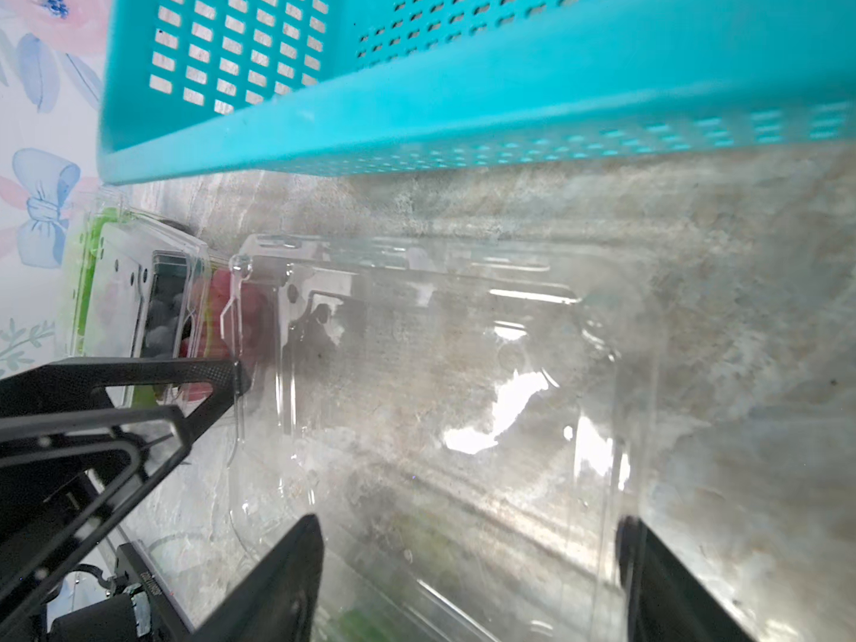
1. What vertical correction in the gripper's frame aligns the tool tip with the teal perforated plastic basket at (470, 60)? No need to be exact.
9 centimetres up
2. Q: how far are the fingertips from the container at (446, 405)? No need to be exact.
11 centimetres
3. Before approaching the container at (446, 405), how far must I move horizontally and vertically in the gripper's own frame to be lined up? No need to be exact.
2 centimetres left, then 4 centimetres down
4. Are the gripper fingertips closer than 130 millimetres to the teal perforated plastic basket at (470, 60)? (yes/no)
Yes
